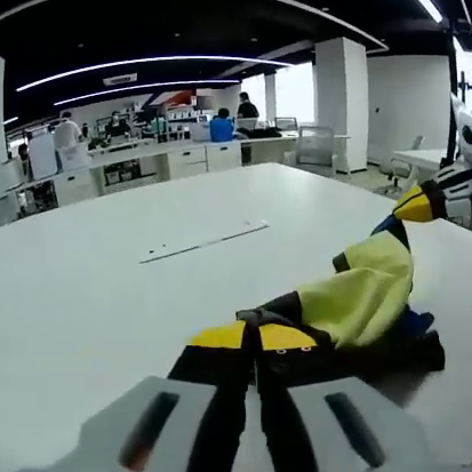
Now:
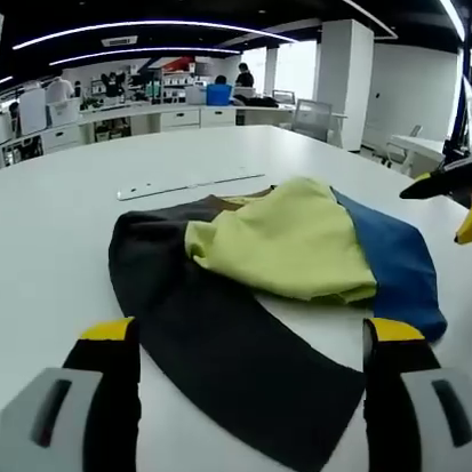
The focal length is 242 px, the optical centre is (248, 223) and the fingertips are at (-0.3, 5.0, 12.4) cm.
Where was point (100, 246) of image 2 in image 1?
[123, 309]
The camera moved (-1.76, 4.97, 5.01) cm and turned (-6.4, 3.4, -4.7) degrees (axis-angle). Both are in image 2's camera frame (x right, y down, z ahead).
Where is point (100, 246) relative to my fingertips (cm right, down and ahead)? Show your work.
In image 1: (123, 309)
Lens distortion: too large to triangulate
Depth ≈ 26.2 cm
Right of the camera ≈ -18.6 cm
Down from the camera ≈ 2.9 cm
Offset = (right, down, depth) - fingertips = (-18.6, 2.9, 26.2) - (-0.3, 5.0, 12.4) = (-18.3, -2.1, 13.8) cm
Between the fingers? no
